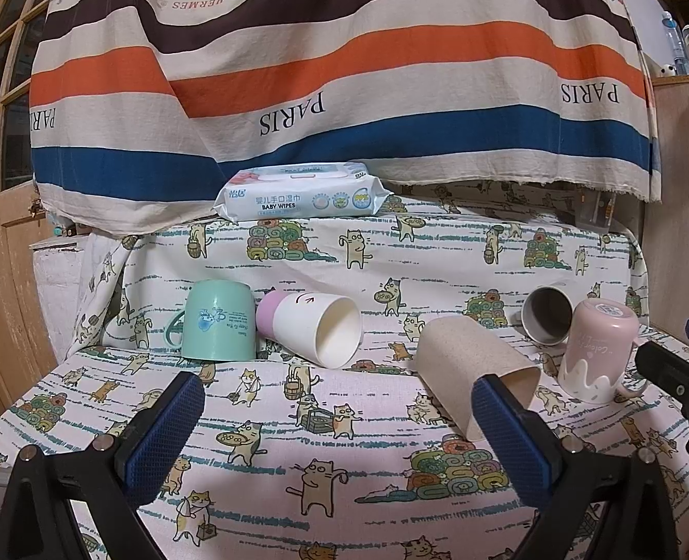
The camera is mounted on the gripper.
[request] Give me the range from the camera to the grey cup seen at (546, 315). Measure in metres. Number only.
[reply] 0.411
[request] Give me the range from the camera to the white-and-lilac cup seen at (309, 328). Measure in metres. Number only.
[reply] 0.305
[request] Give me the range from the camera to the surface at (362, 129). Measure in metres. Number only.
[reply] 0.424
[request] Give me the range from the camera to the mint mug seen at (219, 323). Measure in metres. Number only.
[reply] 0.317
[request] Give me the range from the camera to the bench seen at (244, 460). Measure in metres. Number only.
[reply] 0.202
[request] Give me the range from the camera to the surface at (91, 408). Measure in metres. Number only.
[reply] 0.221
